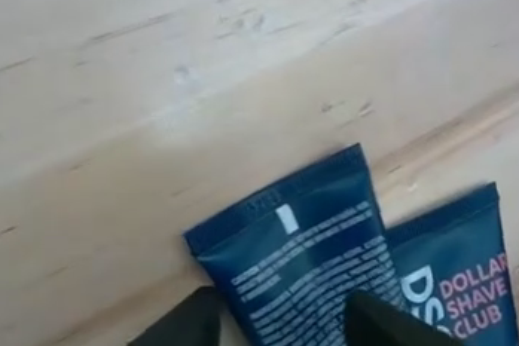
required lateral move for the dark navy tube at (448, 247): right
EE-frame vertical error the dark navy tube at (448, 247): up: 1.5 centimeters
